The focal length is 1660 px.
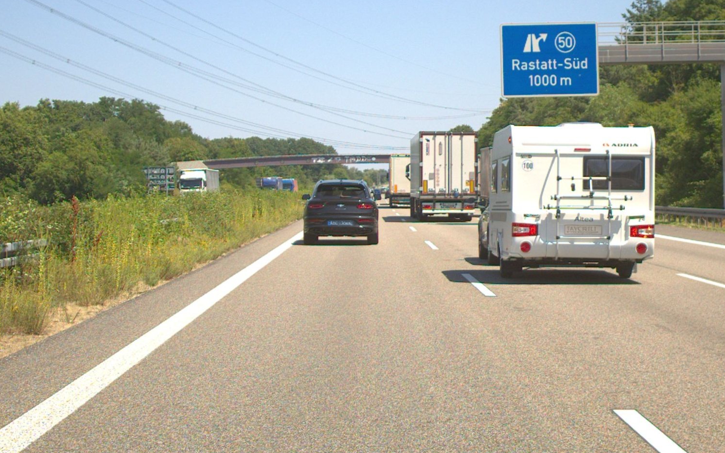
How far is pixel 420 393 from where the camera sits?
12177mm

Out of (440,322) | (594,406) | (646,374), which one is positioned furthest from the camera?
(440,322)

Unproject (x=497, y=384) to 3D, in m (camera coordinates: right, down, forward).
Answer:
(1.03, 1.20, 12.61)

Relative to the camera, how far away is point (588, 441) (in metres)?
9.89

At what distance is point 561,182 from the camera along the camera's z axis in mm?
24565

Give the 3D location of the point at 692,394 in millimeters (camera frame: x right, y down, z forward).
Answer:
(2414, 1223, 12102)

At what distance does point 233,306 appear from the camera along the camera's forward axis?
67.1ft

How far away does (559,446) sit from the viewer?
9778mm

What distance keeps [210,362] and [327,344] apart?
6.03ft

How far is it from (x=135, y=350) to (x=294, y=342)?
165 centimetres

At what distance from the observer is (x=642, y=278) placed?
26.9m

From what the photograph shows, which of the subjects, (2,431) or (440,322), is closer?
(2,431)

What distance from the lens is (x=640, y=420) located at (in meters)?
10.7

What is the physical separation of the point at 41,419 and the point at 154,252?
17.7 meters

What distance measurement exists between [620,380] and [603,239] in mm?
11636

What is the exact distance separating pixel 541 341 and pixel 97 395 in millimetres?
5538

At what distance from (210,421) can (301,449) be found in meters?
1.32

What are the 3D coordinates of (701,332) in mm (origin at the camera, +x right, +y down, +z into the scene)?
(3545, 1096, 17325)

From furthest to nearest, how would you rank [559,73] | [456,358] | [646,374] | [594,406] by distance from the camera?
1. [559,73]
2. [456,358]
3. [646,374]
4. [594,406]

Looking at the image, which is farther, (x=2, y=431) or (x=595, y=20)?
(x=595, y=20)

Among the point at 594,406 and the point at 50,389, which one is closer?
the point at 594,406

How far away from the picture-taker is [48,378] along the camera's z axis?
12.9 meters

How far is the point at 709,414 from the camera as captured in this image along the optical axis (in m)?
11.1
